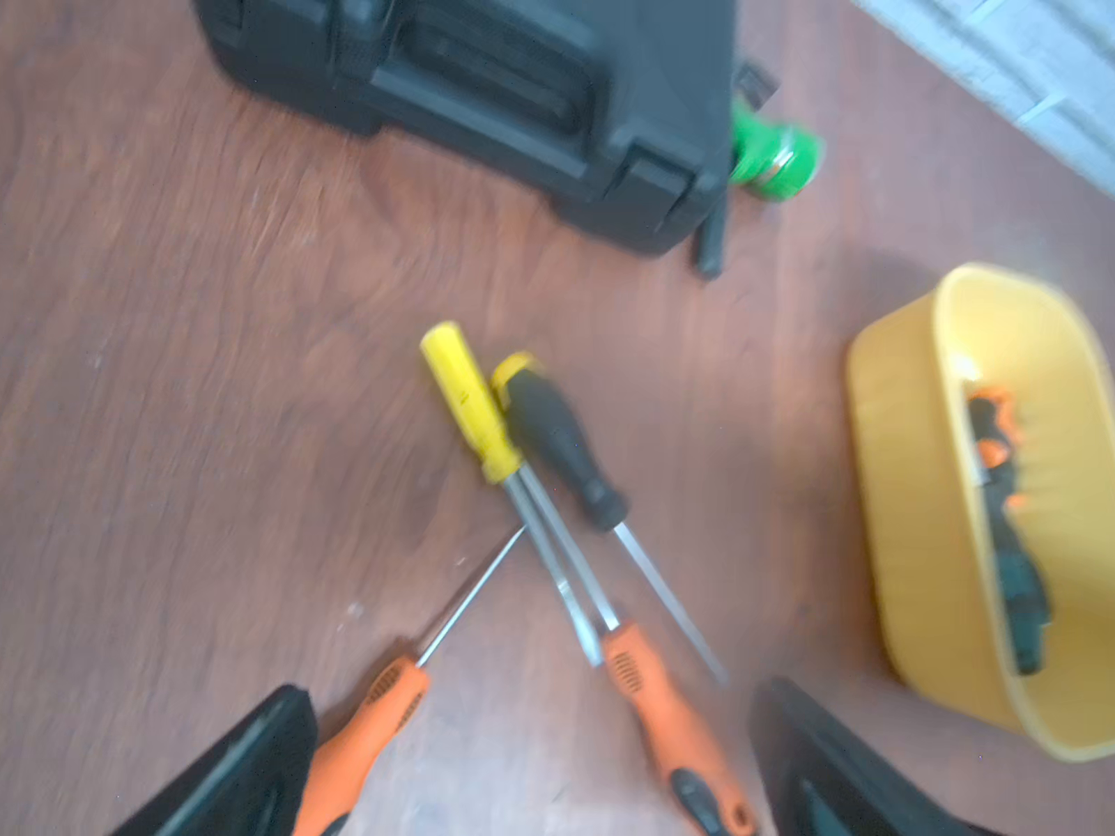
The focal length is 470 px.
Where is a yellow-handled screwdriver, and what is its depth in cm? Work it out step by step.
Pixel: (469, 401)
Edges: (435, 327), (598, 665)
Apparent span = √((598 − 435)² + (665 − 327)²) = 375 px
True span ≈ 16.4 cm
Depth = focal length × true span / apparent span = 470 × 16.4 / 375 = 20.6 cm
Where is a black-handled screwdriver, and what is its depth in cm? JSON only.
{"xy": [556, 441], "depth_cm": 21.2}
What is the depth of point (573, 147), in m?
0.22
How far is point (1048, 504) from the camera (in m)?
0.34
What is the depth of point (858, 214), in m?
0.36
